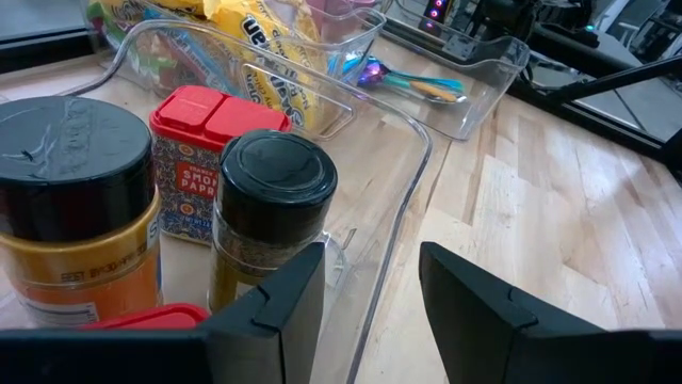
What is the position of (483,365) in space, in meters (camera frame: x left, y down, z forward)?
(-0.028, 0.034, 0.069)

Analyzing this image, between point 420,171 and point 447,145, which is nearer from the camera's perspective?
point 420,171

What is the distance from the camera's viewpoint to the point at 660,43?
14.353ft

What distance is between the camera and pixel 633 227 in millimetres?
400

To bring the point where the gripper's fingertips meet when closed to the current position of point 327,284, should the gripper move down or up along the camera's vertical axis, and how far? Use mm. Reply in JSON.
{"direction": "down", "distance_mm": 38}

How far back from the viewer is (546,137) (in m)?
0.534

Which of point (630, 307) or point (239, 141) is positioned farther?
point (630, 307)

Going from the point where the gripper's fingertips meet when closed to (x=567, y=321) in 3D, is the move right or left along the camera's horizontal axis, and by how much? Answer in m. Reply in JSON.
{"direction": "right", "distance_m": 0.029}

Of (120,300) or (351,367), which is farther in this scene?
(351,367)

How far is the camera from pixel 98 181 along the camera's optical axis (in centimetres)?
9.4

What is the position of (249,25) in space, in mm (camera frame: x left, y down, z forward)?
(72, -130, 262)

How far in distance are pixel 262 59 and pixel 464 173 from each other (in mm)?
238

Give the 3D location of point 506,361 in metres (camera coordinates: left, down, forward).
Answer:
(-0.029, 0.029, 0.061)

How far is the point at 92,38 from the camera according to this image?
12.78 inches

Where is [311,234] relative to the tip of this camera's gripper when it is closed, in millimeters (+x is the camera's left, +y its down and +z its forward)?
(23, -4, 24)

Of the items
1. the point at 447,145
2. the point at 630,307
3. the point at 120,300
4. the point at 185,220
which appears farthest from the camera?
the point at 447,145

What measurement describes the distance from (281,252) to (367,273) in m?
0.119

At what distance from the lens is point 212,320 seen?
2.38 inches

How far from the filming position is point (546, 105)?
626mm

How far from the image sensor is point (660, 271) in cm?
34.6

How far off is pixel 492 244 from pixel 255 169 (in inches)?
9.70

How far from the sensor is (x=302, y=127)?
0.303m

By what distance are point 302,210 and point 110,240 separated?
0.196 feet

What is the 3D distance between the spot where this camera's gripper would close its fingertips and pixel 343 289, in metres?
0.123

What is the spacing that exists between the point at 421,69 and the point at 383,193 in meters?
0.369

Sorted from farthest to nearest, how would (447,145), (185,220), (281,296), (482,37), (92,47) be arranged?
(482,37), (447,145), (92,47), (185,220), (281,296)

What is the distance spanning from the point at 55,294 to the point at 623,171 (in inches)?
26.34
